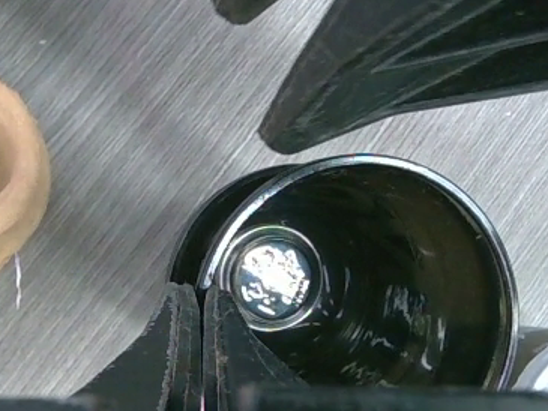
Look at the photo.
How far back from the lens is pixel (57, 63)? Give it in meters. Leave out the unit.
0.273
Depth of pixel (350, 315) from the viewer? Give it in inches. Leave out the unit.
8.9
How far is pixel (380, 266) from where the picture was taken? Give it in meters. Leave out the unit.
0.215
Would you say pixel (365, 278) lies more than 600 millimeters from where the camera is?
No.
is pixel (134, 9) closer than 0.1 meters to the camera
No.
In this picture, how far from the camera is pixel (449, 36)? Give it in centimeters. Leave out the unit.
11.3
